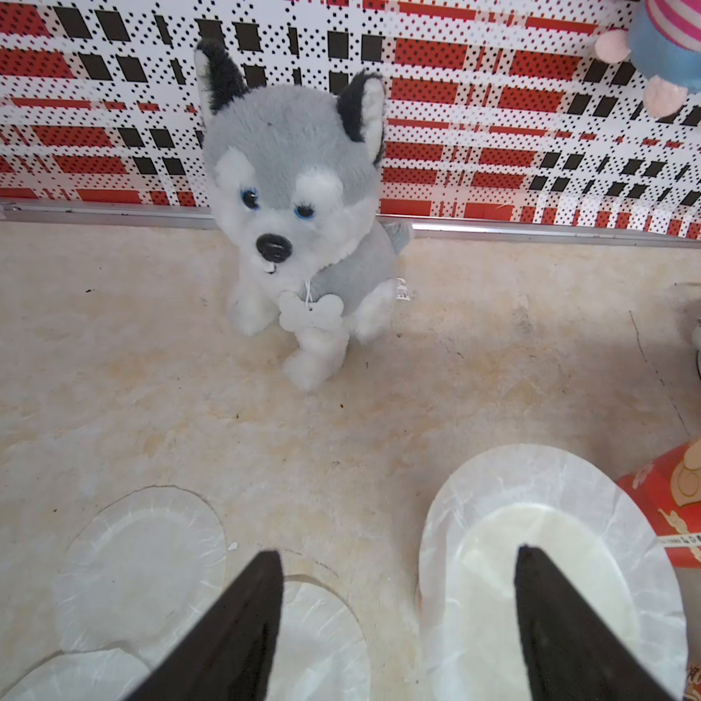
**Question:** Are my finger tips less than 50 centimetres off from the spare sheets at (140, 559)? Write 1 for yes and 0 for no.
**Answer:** 1

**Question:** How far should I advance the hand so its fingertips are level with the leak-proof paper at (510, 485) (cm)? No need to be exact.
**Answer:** ~8 centimetres

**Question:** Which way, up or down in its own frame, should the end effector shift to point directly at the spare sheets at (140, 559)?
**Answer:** down

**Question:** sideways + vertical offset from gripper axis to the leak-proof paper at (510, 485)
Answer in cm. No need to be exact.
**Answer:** 5 centimetres to the right, then 5 centimetres down

